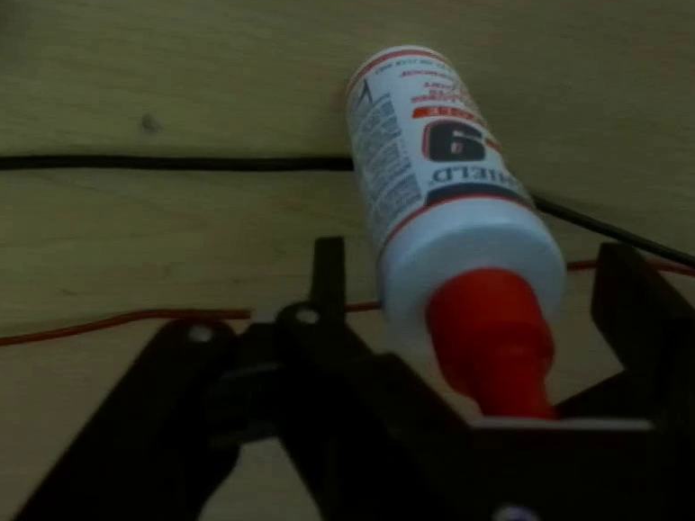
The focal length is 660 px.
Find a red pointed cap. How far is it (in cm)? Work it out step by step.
Location: (488, 326)
Endpoints: (435, 346), (552, 342)
Span in the image = sqrt((552 - 435)**2 + (346 - 342)**2) = 117 px
Actual span ~ 2.4 cm
Distance = focal length * actual span / span in the image = 660 * 2.4 / 117 = 13.5 cm
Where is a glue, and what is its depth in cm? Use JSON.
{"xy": [472, 267], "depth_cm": 14.1}
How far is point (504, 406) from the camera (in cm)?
12.2
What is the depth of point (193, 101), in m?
0.222
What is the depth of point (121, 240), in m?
0.250
